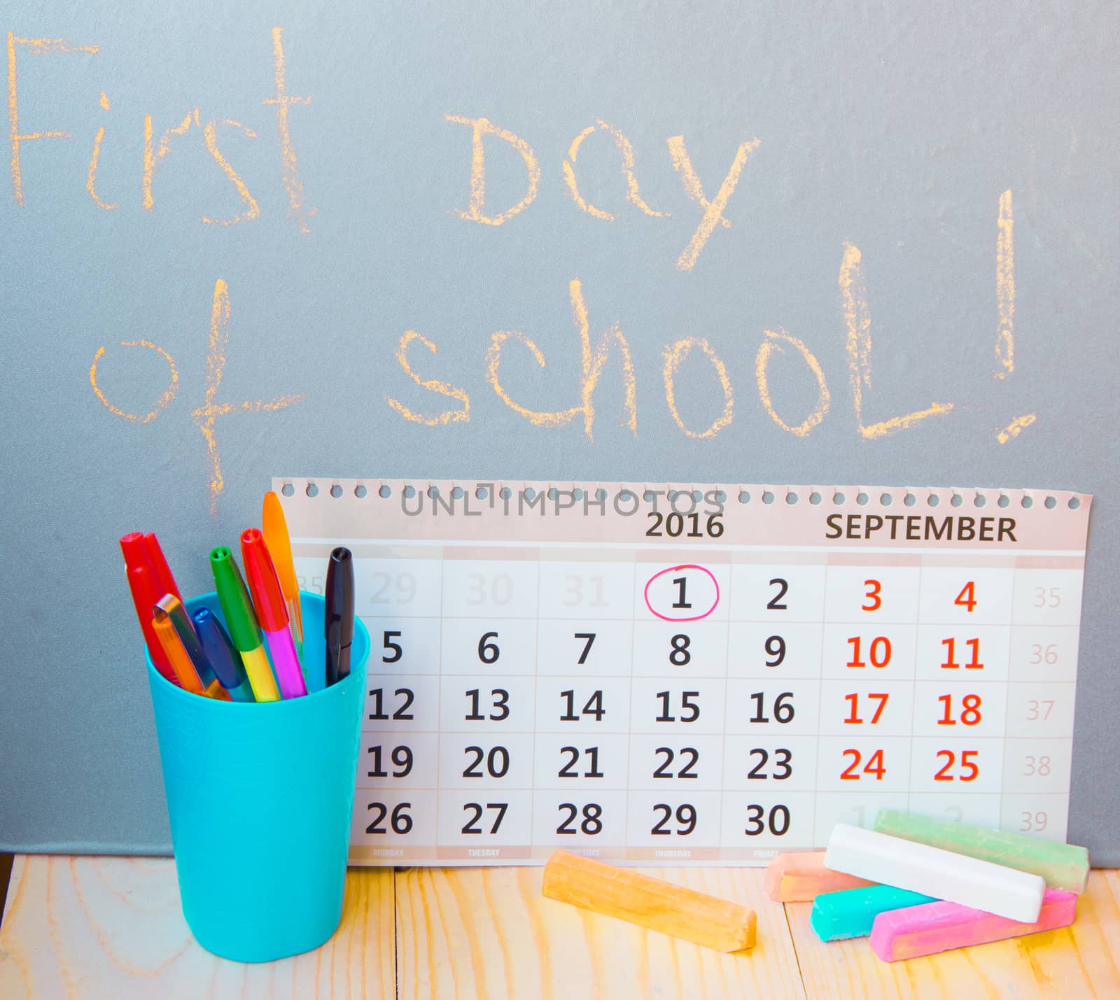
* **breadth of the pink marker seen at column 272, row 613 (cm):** 1.0
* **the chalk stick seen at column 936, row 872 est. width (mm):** 16
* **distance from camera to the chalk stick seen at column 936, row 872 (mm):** 572
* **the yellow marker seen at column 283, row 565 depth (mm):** 549
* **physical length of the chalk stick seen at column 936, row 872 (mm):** 77
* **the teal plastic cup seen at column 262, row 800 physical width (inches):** 2.5
